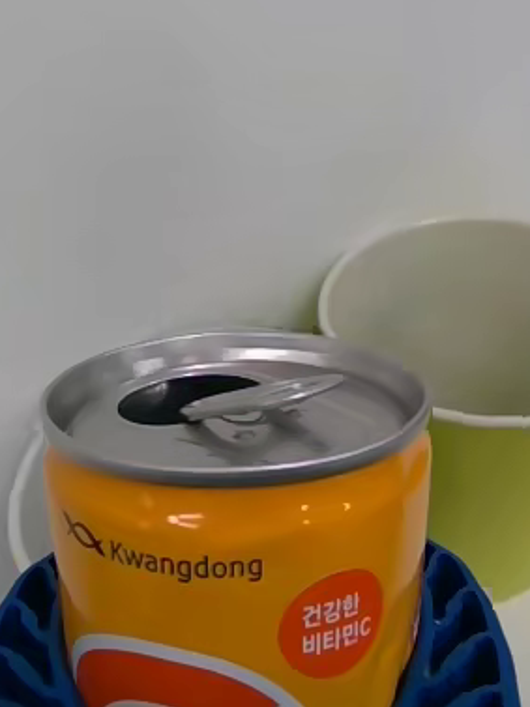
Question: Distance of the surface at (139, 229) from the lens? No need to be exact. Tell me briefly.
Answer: Roughly 416 mm from the viewpoint.

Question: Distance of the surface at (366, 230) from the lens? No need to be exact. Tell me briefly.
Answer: Roughly 528 mm from the viewpoint.

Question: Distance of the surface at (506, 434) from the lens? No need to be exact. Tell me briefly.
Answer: Roughly 398 mm from the viewpoint.

